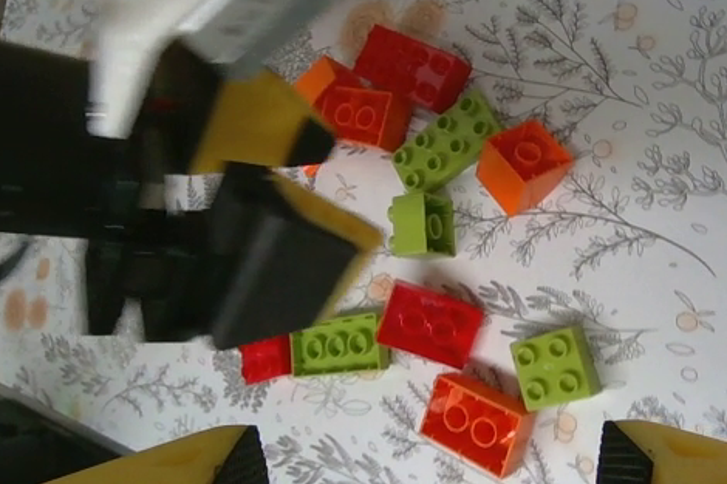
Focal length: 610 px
Supposing the image were spun a quarter turn twice, would the orange brick at [522, 163] lie to the left or right of the glossy light-green square brick at [336, 345]?
A. right
B. left
B. left
From the viewpoint of someone looking back toward the camera, is the orange brick at [522, 163] right of the glossy light-green square brick at [336, 345]?
A. yes
B. no
B. no
Picture a shutter sliding down over the image from the top. Which gets covered first: the glossy light-green square brick at [336, 345] or the light green lego at [446, 147]?
A. the light green lego
B. the glossy light-green square brick
A. the light green lego
